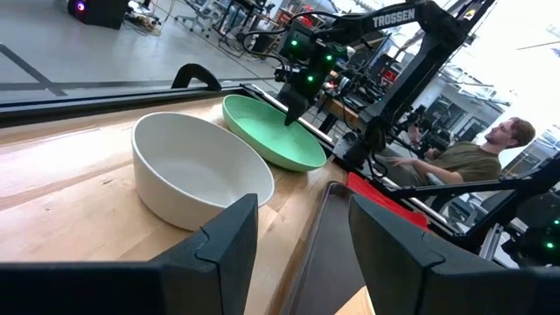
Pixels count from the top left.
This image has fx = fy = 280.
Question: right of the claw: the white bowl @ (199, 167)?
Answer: no

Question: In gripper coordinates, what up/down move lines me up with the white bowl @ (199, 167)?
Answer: down by 89 mm

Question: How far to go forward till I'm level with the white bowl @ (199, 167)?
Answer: approximately 272 mm

